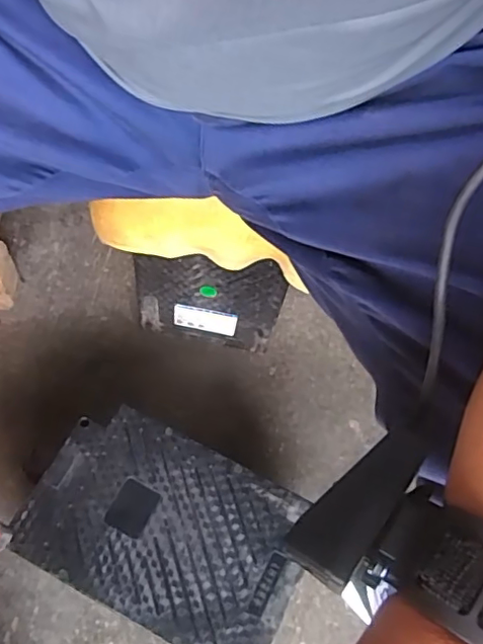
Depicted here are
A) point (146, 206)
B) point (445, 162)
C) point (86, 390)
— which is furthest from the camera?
point (86, 390)

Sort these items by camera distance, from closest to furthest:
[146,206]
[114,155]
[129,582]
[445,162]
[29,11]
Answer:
[445,162] < [29,11] < [114,155] < [129,582] < [146,206]

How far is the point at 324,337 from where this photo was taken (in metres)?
0.811

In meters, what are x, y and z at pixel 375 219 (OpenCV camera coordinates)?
(0.078, -0.059, 0.353)

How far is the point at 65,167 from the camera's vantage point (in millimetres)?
410

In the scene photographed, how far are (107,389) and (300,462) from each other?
27.1 centimetres

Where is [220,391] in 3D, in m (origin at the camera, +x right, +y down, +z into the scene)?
(-0.030, 0.095, 0.753)

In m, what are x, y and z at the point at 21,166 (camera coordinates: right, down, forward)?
(-0.158, -0.110, 0.406)

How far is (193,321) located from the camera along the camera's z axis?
28.96 inches

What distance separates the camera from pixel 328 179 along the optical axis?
1.230 ft

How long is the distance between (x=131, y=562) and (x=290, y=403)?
1.067 ft

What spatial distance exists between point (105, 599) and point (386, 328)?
1.140 feet

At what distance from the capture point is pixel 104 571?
19.05 inches

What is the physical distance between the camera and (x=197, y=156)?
416mm

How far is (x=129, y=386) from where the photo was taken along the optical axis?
0.740 metres

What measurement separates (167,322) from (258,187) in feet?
1.233

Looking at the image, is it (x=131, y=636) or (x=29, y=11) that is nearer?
(x=29, y=11)

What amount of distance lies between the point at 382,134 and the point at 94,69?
189mm

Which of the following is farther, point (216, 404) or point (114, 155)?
point (216, 404)

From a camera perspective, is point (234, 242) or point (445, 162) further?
point (234, 242)

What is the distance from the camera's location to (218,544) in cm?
51.0

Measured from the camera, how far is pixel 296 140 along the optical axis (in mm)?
380

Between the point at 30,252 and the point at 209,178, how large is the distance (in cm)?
48.5
